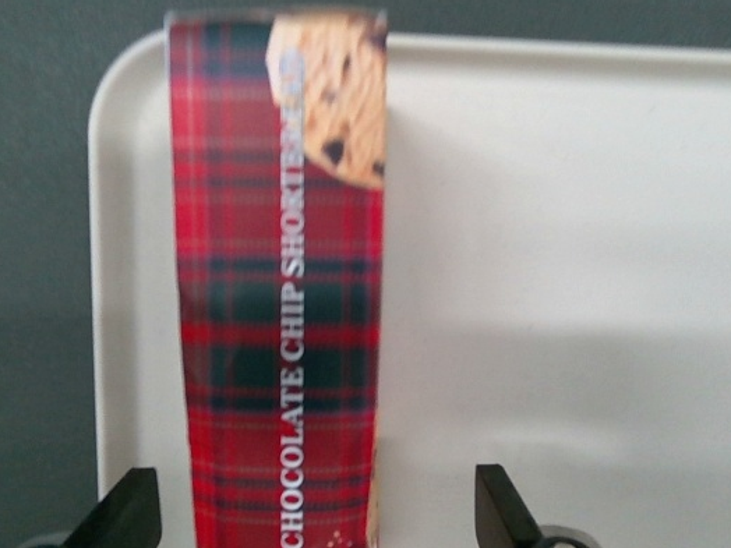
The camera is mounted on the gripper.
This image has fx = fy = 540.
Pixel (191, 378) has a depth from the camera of 114 mm.
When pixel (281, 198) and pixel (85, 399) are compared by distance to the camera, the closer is pixel (281, 198).
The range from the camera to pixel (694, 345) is 191 mm.
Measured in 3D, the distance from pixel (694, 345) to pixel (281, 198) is 162 mm.
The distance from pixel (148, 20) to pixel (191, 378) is 125 mm.
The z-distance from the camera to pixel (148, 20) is 175 mm.
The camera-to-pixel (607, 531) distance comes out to 197 mm.
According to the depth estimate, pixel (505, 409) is 191 mm from the camera.
